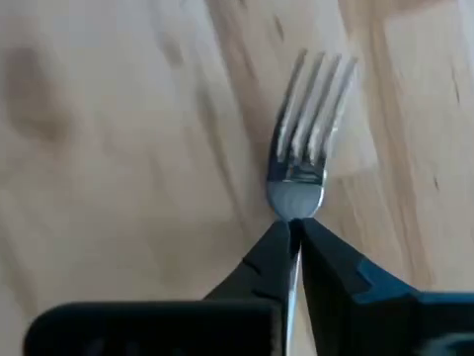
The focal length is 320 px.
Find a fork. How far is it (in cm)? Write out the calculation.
Position in the image: (307, 119)
Edge pixels: (274, 126), (331, 141)
Apparent size = sqrt((331 - 274)^2 + (141 - 126)^2) = 59 px
Physical size: about 2.1 cm
Distance from the camera = focal length * physical size / apparent size = 320 * 2.1 / 59 = 11.4 cm
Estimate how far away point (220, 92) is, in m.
0.11
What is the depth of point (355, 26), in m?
0.12
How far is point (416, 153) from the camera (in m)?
0.12
